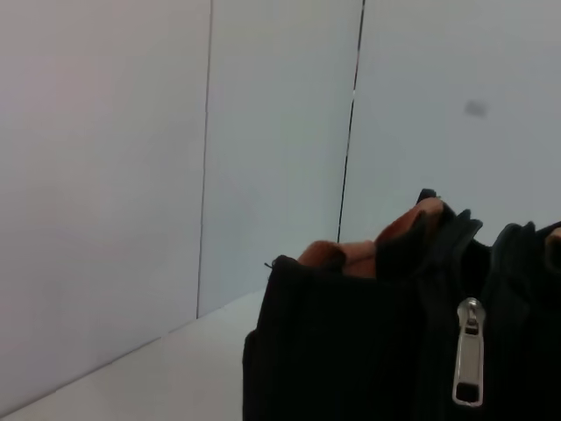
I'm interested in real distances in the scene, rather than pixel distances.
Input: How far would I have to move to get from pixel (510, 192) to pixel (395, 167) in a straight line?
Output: ~7.1 inches.
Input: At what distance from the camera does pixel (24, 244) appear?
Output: ~15.9 inches.
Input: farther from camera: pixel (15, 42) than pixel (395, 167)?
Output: No.
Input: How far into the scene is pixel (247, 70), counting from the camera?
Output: ~24.3 inches.
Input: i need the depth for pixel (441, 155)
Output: ~33.8 inches.
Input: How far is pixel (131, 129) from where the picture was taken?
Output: ~18.8 inches.
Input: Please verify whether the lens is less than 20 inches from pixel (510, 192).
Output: No.
